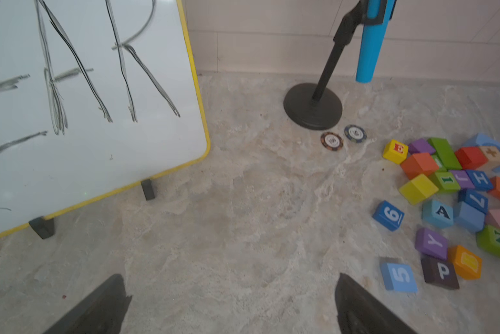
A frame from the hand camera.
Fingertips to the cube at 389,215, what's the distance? Approximately 31.1 cm.
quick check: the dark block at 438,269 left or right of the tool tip Right.
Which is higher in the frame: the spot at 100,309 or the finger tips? The finger tips.
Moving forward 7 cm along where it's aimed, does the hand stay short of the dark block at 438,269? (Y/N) Y
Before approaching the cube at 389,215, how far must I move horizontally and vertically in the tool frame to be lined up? 22.5 cm right, then 12.0 cm down.
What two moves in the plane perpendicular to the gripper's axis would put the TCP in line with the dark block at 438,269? 26.4 cm right, then 15.4 cm down.
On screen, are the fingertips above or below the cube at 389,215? Below.
